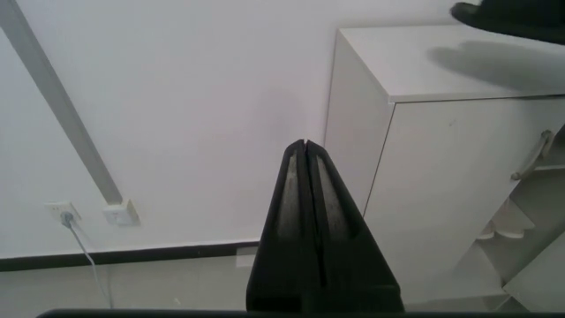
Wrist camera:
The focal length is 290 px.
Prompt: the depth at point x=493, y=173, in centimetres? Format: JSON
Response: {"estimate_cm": 43.0}

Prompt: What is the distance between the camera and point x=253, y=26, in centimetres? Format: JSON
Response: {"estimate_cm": 53.4}

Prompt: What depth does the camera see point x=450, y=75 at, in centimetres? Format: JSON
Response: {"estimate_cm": 36.5}

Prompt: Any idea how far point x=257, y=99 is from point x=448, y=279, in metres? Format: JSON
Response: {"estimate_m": 0.713}

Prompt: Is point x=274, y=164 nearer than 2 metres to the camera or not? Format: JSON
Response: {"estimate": true}

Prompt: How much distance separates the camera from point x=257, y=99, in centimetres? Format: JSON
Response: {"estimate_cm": 62.8}

